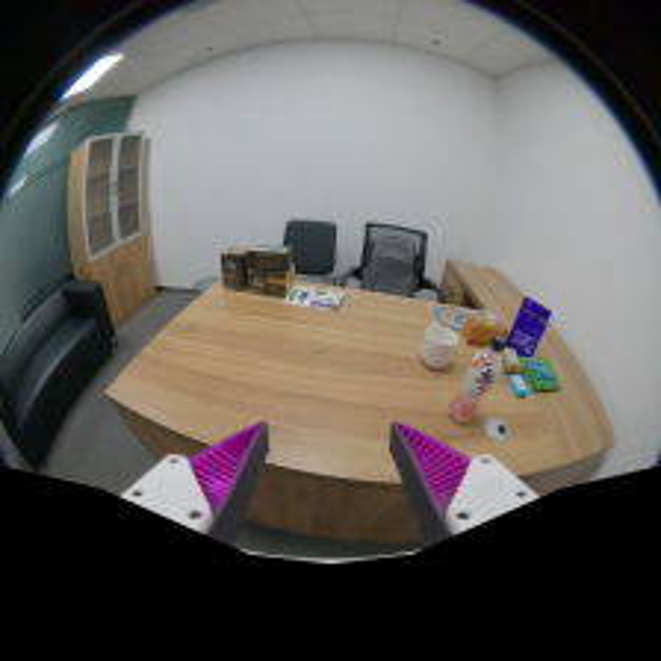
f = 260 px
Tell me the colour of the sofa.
The sofa is black.
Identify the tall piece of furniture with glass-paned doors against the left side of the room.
It is a cabinet.
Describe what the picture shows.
A fisheye view of an office shows a wooden desk with boxes, a cup, a bottle and other small items on it, with chairs behind it, a black sofa and a cabinet to the left, and two gripper fingers in front.
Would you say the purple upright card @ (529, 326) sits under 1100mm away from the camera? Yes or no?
Yes.
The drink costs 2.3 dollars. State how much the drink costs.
2.3 dollars
